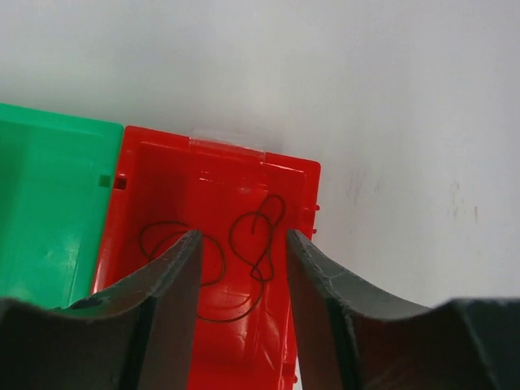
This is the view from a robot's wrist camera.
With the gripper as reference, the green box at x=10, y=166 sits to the left.
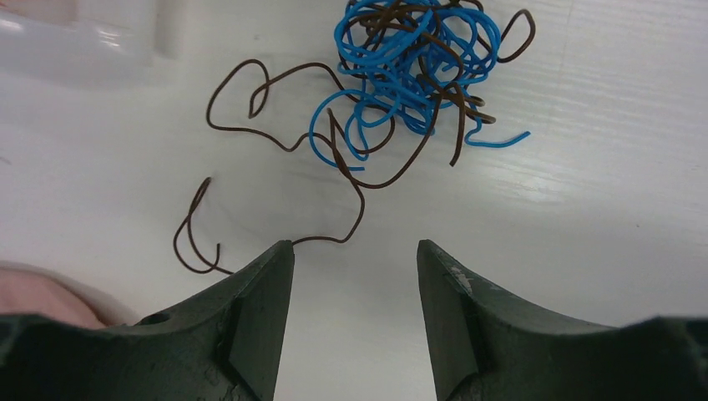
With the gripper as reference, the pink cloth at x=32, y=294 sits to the left.
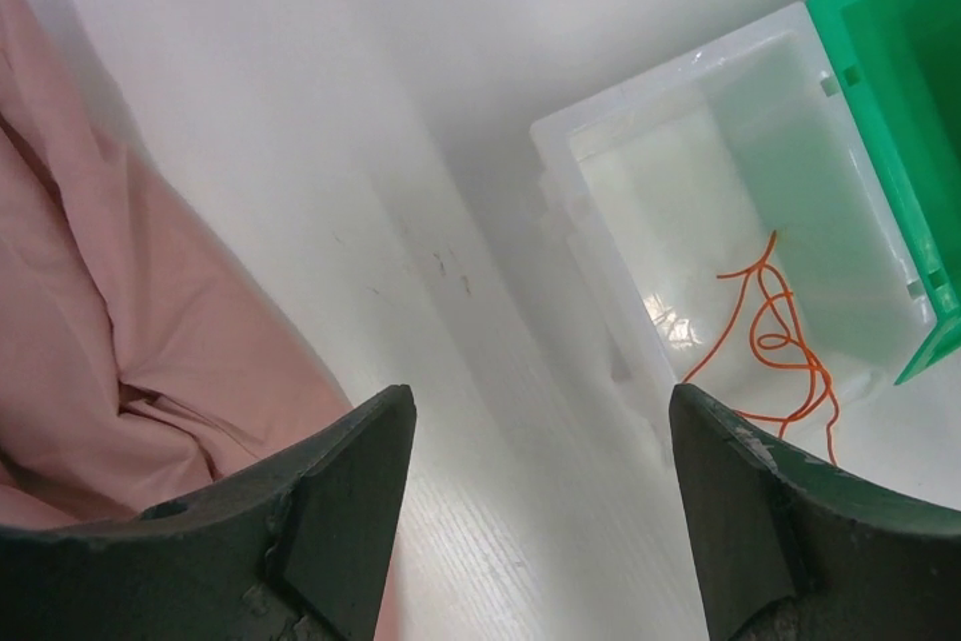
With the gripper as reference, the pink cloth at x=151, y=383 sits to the left.
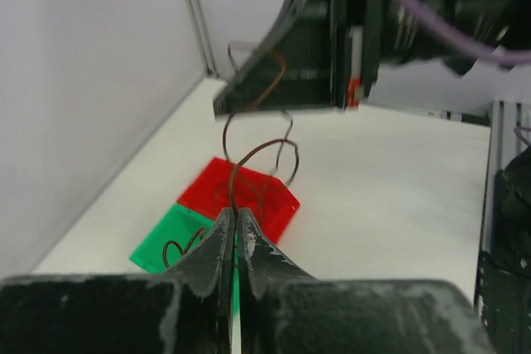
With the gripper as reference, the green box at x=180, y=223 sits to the left.
